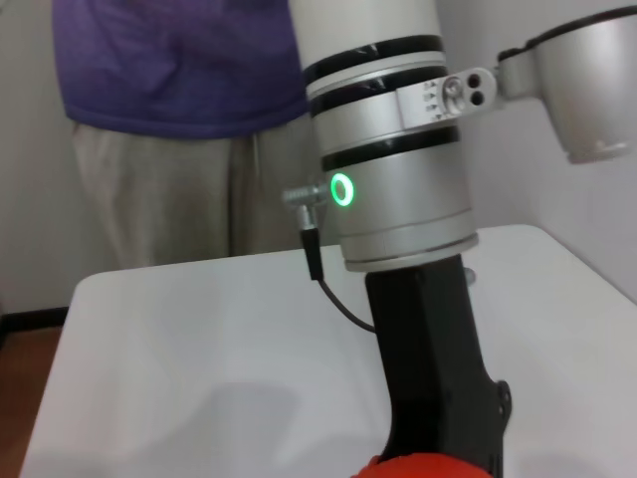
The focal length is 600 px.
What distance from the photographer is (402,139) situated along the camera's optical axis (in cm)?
24.4

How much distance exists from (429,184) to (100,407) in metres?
0.37

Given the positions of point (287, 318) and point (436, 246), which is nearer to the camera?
point (436, 246)

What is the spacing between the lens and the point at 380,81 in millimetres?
240

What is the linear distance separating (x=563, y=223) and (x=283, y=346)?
0.38m

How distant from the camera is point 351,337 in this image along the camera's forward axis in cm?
56.7

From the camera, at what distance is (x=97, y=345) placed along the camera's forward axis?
57.3 cm

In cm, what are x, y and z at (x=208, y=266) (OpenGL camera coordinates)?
(-13.5, -3.0, -69.5)

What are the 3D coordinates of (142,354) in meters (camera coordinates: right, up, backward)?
(-0.167, -0.104, -0.556)

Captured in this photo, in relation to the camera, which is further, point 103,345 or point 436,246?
point 103,345

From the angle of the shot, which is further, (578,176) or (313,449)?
(578,176)

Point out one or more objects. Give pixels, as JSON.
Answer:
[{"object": "purple shirt", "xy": [169, 71]}]

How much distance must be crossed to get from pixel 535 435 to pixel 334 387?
160 mm

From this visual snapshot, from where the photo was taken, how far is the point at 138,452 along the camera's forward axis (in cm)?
45.3

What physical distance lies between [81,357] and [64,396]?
5.2 centimetres

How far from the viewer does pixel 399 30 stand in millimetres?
241

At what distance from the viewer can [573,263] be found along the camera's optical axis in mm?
683

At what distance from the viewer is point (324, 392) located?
1.646ft
